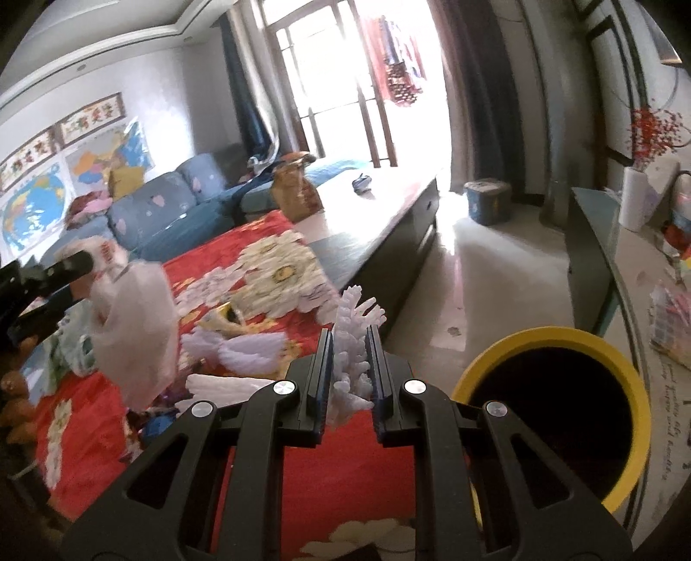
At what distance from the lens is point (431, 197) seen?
4.431 feet

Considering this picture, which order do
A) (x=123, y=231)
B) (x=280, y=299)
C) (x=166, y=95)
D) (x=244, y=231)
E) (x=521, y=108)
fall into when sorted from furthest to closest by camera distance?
1. (x=166, y=95)
2. (x=123, y=231)
3. (x=521, y=108)
4. (x=244, y=231)
5. (x=280, y=299)

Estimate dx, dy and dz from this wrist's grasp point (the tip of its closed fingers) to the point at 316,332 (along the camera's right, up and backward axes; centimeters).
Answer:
(-3.5, -3.0, -17.3)

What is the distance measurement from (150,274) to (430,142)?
272.3cm

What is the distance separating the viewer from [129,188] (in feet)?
6.53

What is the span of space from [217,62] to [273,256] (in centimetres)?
354.4

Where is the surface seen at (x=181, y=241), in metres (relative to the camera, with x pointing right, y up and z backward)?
(-1.243, 0.257, -1.731)

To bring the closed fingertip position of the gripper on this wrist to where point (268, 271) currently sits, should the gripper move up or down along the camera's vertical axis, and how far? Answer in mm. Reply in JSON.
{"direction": "up", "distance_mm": 43}

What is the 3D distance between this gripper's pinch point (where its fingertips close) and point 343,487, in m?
0.12

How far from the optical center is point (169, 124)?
7.378 feet

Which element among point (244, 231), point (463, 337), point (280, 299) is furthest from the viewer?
point (463, 337)

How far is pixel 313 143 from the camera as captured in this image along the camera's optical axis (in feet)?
8.53

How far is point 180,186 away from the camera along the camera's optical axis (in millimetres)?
2298

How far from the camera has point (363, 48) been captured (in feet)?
5.73

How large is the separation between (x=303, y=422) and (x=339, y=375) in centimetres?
3.6

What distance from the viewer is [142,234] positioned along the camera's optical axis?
1967 mm

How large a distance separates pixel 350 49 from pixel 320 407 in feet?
8.65

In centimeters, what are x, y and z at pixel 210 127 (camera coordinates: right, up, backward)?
(-171.5, 188.0, -268.8)

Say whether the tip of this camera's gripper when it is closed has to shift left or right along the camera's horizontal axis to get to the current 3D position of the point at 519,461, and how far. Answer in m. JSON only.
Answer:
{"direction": "right", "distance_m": 0.046}

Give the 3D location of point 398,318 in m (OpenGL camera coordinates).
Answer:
(0.223, -0.184, -1.100)

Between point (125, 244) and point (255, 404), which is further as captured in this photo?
point (125, 244)

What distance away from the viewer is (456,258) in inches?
53.02

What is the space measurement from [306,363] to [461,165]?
200.6 centimetres

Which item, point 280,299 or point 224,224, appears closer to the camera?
point 280,299

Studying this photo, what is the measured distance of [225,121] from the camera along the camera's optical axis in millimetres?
2785

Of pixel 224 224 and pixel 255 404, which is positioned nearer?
pixel 255 404

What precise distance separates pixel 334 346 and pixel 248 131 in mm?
2900
